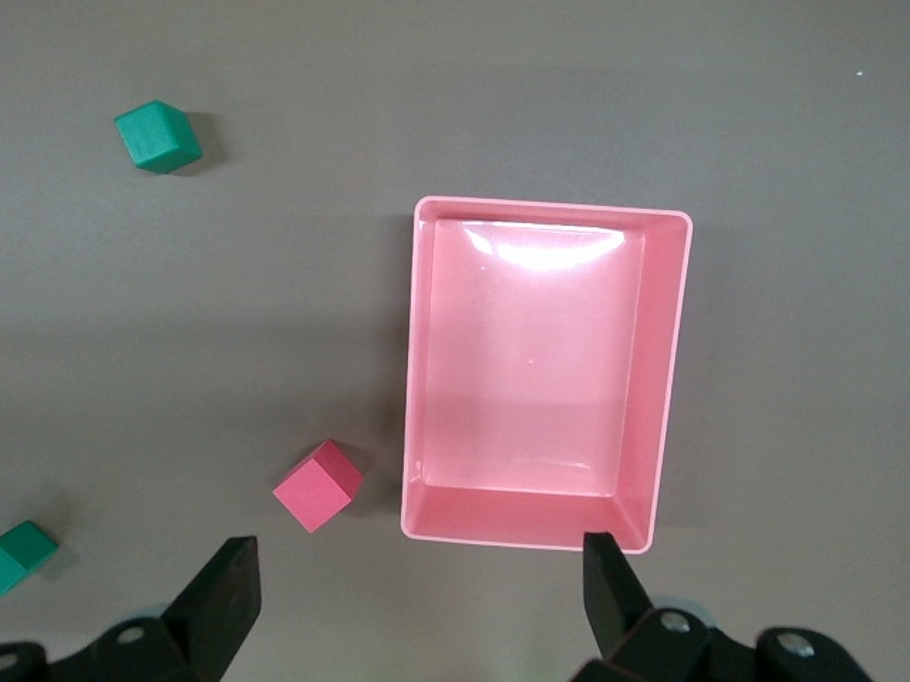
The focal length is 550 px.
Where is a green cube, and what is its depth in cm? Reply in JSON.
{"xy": [157, 131], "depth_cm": 52.2}
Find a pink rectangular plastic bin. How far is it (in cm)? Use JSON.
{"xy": [545, 304], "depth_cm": 58.2}
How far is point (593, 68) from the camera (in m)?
0.542
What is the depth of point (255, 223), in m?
0.581
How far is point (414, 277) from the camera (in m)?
0.486
